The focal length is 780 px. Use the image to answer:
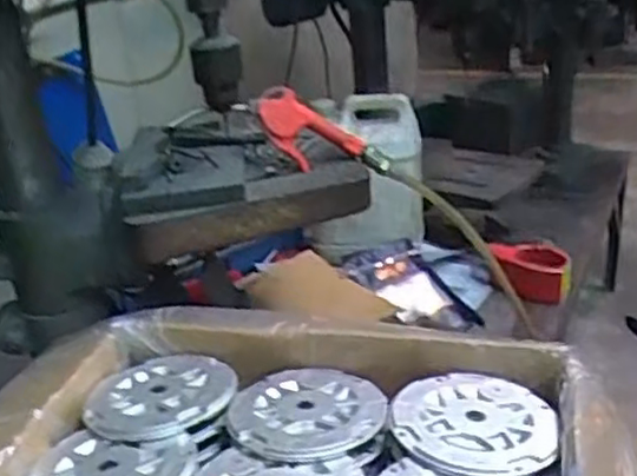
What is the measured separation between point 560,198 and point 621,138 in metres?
0.983

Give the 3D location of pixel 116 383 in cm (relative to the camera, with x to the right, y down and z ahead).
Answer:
(-19.0, 13.7, 72.6)

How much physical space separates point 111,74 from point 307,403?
1316 mm

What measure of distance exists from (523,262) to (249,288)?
0.396 meters

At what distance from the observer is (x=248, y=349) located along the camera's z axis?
0.749 meters

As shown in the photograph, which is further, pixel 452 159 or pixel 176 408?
pixel 452 159

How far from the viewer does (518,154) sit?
1636 mm

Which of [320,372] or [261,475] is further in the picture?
[320,372]

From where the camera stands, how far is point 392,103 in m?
1.157

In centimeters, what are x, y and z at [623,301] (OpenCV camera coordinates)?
(86.6, 17.9, 220.9)

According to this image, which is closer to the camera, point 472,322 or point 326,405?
point 326,405

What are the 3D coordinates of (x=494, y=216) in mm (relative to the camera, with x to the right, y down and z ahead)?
(359, -44, 1586)

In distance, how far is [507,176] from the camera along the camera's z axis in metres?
1.514

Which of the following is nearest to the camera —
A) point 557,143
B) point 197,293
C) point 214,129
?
point 214,129

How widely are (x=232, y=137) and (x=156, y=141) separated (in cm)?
8.6

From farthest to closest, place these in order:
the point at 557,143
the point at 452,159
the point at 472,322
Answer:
1. the point at 557,143
2. the point at 452,159
3. the point at 472,322

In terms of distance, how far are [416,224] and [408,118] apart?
16.5 cm

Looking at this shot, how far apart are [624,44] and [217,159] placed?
116.7cm

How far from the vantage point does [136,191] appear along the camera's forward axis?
0.778 m

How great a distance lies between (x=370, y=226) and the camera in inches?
46.54

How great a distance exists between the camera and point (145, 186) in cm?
78.3

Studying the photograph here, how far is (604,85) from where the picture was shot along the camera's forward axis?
2.692 m

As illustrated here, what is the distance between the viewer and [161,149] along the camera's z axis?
88.8 cm
